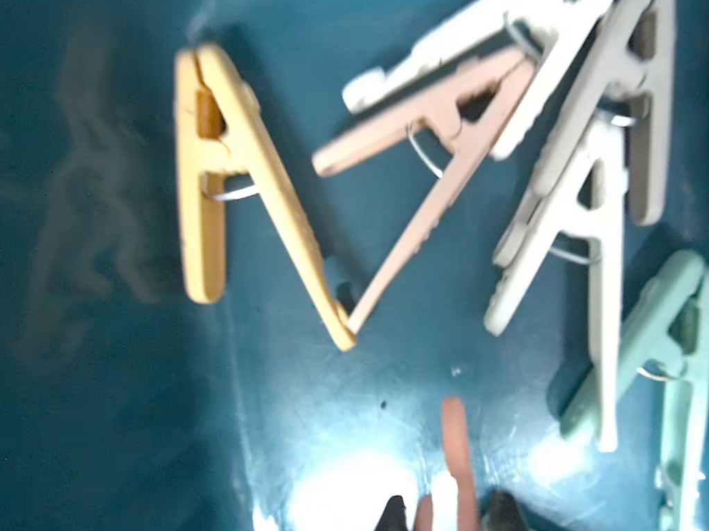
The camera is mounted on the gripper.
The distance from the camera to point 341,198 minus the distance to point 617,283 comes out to 2.0 centimetres.
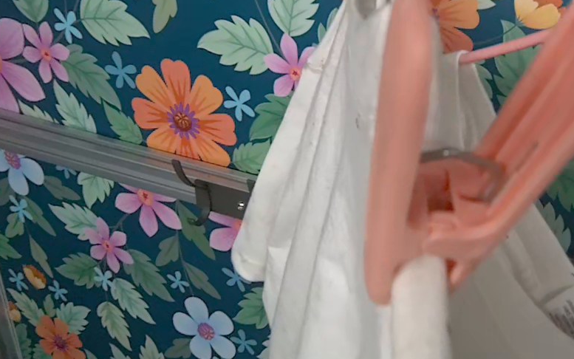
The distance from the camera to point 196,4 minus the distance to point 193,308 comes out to -18.1 centimetres.
